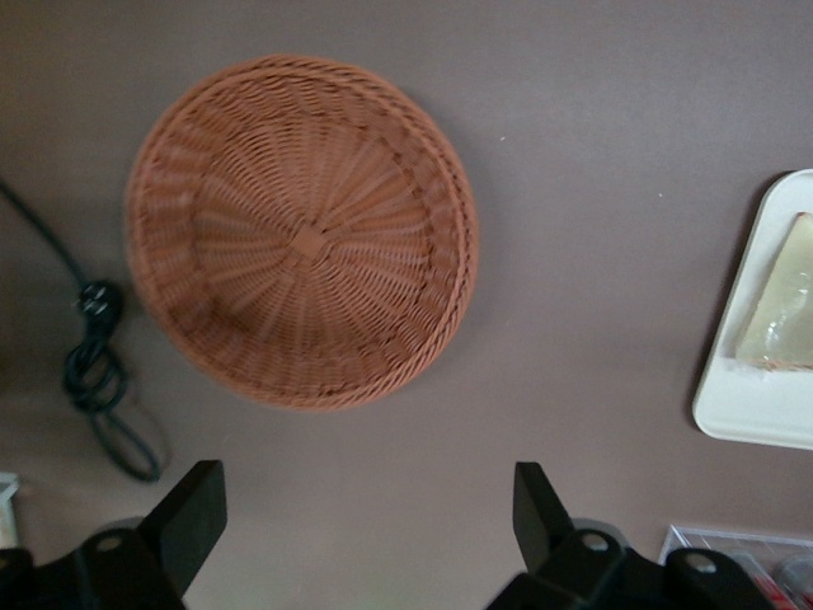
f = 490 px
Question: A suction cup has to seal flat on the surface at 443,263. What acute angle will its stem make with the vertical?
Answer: Approx. 59 deg.

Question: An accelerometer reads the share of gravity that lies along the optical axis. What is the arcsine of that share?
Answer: Approx. 73 deg.

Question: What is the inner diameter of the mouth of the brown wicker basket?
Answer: Approx. 27.3 centimetres.

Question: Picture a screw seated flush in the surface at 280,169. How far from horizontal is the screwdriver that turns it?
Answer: Approx. 87 deg.

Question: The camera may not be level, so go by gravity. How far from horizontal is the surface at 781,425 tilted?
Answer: Approx. 1 deg.

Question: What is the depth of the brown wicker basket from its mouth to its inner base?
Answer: Approx. 4.4 centimetres.

